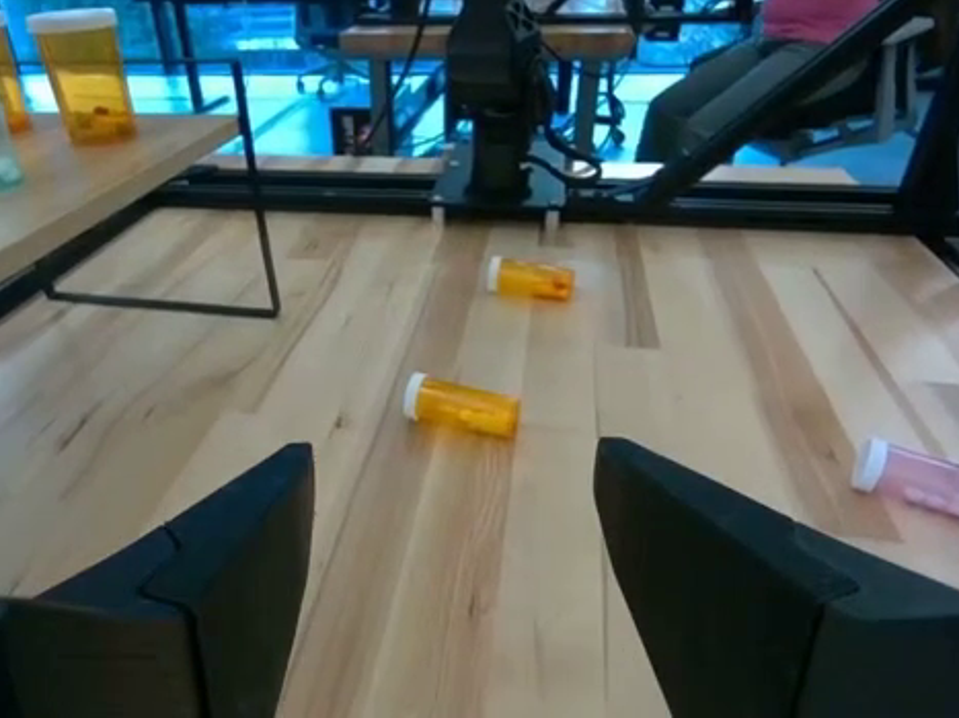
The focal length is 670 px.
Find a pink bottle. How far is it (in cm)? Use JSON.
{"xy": [912, 479], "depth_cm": 31.2}
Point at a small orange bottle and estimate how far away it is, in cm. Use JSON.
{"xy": [448, 403], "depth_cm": 37.4}
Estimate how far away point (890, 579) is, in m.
0.061
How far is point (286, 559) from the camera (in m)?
0.088
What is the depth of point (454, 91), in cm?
58.7
